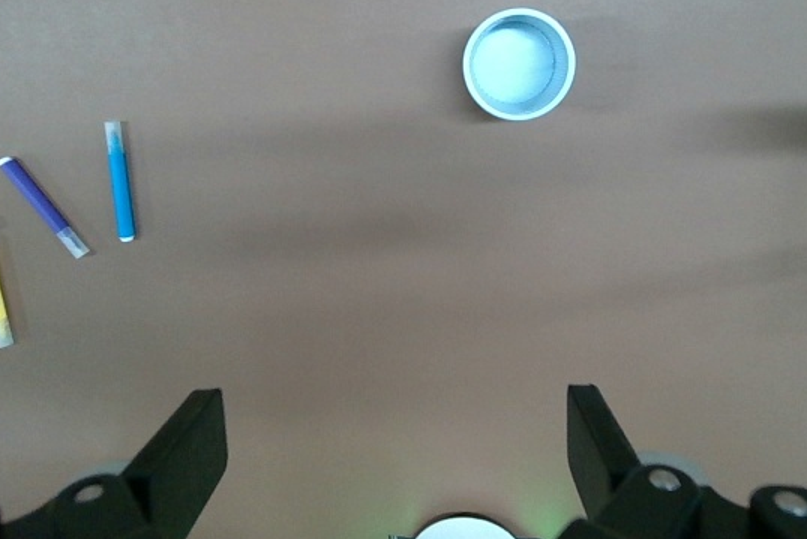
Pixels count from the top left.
the blue cup sideways distance from gripper - right 9.6 centimetres
Wrist image vertical direction from the gripper's centerline for the blue cup - up
fingers to the blue cup forward along the gripper's pointing direction - 41.3 centimetres
